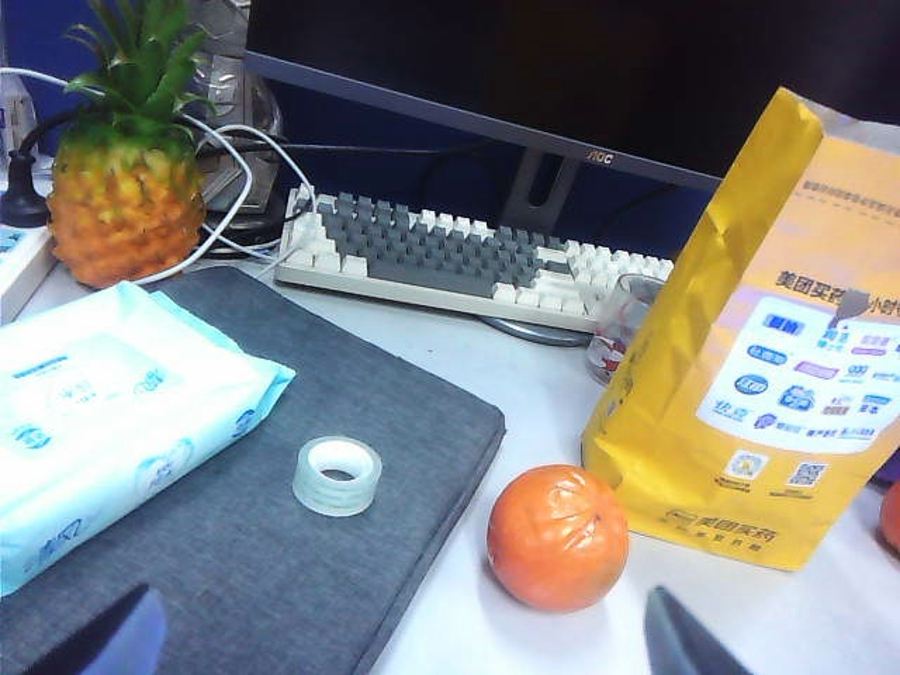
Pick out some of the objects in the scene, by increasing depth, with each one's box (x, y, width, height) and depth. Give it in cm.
- dark gray fabric mat: [0, 267, 505, 408]; 30.1 cm
- white wet wipes pack: [0, 283, 295, 313]; 31.4 cm
- orange persimmon fruit: [487, 464, 142, 148]; 32.7 cm
- yellow paper bag: [582, 89, 318, 481]; 35.2 cm
- clear tape roll: [292, 436, 90, 80]; 35.8 cm
- pineapple: [48, 0, 157, 288]; 44.6 cm
- white power strip: [0, 224, 55, 101]; 45.1 cm
- black power plug: [0, 150, 49, 78]; 46.5 cm
- black computer monitor: [246, 0, 654, 190]; 56.0 cm
- clear glass cup: [586, 274, 78, 110]; 57.5 cm
- white and gray keyboard: [276, 193, 396, 140]; 59.1 cm

